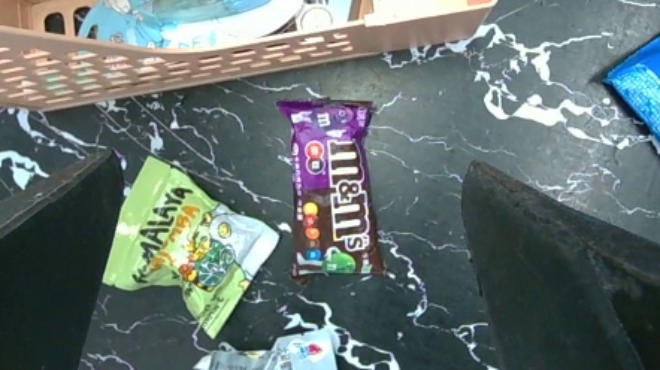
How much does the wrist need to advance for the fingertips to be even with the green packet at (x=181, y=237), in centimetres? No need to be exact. approximately 10 cm
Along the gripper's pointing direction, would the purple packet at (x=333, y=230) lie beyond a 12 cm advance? no
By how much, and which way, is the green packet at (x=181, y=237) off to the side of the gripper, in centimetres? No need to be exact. left: 7 cm
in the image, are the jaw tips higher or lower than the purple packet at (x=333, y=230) higher
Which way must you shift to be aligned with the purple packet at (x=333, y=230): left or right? right
